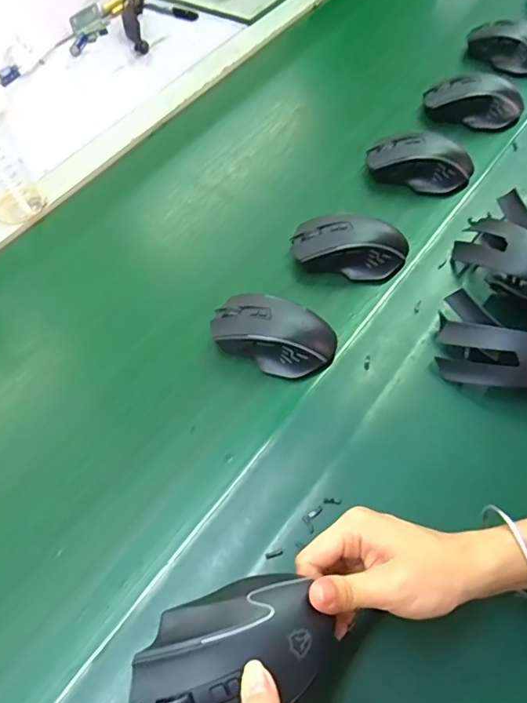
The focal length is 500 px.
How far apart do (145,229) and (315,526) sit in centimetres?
41.4

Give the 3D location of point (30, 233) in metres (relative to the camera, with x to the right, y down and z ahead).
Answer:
(-0.284, -0.142, 0.617)

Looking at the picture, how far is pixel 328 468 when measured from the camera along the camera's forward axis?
40.6 centimetres

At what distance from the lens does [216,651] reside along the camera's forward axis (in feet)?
0.818

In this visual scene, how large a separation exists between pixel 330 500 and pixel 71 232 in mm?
453

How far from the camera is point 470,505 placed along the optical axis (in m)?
0.377

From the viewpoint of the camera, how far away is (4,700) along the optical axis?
33.6cm

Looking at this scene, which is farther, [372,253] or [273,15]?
[273,15]

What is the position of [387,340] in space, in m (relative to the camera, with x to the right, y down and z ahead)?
(0.116, -0.009, 0.471)

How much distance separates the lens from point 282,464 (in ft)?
1.354

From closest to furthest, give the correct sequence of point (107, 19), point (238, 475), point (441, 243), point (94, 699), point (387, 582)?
point (387, 582)
point (94, 699)
point (238, 475)
point (441, 243)
point (107, 19)

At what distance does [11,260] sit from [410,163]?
48.2cm

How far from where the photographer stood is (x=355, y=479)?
397mm

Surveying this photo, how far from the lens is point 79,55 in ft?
2.674

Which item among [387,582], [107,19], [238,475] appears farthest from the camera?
[107,19]

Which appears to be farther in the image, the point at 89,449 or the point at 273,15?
the point at 273,15

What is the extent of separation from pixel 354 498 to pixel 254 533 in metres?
0.083

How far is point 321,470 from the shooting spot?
1.331 feet

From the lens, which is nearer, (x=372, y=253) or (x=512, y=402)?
(x=512, y=402)

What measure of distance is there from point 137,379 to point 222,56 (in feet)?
1.812

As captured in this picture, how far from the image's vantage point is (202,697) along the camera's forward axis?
0.244m

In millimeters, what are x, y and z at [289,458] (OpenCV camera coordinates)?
(22, 91, 416)

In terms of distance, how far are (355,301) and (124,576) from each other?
12.97 inches
